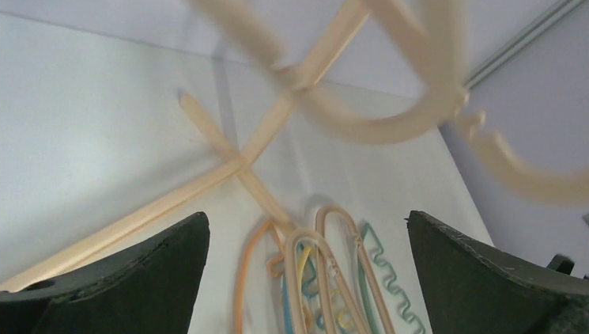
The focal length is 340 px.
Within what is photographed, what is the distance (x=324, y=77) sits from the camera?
2.433 feet

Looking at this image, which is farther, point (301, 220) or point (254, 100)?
point (254, 100)

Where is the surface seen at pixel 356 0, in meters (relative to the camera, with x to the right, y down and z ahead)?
(0.054, -0.144, 0.295)

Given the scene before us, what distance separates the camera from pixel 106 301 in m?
0.077

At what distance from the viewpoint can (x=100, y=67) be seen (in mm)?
497

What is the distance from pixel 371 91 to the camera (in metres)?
0.820

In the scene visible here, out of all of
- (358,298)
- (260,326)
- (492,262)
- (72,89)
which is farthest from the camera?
(358,298)

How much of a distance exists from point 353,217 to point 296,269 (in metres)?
0.178

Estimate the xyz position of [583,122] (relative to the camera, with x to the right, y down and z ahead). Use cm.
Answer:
(59.4, -9.2, 66.4)

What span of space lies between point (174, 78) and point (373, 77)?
17.51 inches

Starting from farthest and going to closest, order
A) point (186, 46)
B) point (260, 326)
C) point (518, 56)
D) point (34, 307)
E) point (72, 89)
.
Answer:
point (518, 56)
point (186, 46)
point (72, 89)
point (260, 326)
point (34, 307)

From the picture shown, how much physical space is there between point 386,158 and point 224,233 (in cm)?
39.9

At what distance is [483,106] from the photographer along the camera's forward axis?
0.841 meters

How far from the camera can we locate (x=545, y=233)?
709mm

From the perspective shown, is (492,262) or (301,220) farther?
(301,220)

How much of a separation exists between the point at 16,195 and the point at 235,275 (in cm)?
25.4

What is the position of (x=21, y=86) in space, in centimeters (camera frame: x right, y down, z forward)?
(-33.2, -9.7, 43.2)

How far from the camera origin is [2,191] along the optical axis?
36.8 centimetres

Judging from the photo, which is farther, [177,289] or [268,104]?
[268,104]

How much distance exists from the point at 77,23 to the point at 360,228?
1.734 feet

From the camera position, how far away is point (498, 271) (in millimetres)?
79

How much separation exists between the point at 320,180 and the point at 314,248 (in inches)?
5.43

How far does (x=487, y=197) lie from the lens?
2.688ft
